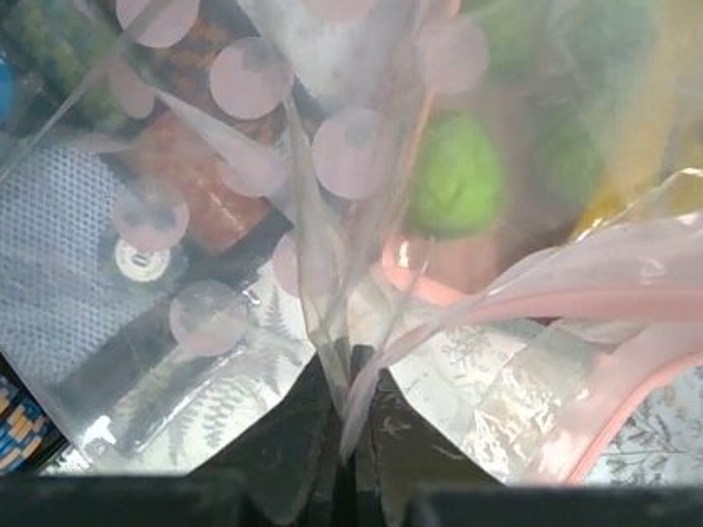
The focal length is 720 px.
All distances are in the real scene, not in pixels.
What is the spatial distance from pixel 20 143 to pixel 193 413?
157 millimetres

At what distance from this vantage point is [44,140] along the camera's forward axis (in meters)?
0.332

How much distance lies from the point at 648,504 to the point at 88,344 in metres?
0.337

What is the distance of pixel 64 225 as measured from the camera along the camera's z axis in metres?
0.336

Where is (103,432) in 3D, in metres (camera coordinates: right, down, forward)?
(-0.118, 0.080, 0.343)

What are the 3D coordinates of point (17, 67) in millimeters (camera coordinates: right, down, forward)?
(-151, -88, 326)

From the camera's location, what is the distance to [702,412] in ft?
1.787

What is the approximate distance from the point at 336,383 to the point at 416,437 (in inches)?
1.03

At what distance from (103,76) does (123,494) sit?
329 mm

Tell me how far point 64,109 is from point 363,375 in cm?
26.7

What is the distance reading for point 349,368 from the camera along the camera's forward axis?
125 millimetres

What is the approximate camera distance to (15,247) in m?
0.330

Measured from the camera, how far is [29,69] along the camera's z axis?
1.075ft

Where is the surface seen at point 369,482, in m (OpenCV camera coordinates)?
(0.002, 0.024, 0.079)

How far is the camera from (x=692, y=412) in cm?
54.0

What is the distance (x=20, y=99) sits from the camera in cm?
32.8

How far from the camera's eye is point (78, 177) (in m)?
0.335

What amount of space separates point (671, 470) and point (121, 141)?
1.475 ft
